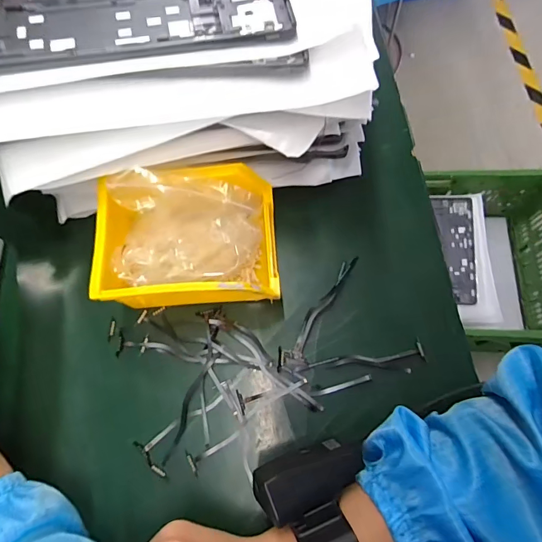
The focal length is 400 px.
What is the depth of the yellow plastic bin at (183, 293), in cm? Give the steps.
Opposite edges: (94, 235), (275, 235)
True size ≈ 15.1 cm
Apparent size = 275 - 94 = 181 px
Distance from the camera = focal length × true size / apparent size = 400 × 15.1 / 181 = 33.4 cm
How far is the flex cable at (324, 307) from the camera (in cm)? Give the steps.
Opposite edges: (353, 258), (297, 358)
True size ≈ 10.2 cm
Apparent size = √((353 - 297)² + (358 - 258)²) = 115 px
Distance from the camera = focal length × true size / apparent size = 400 × 10.2 / 115 = 35.5 cm
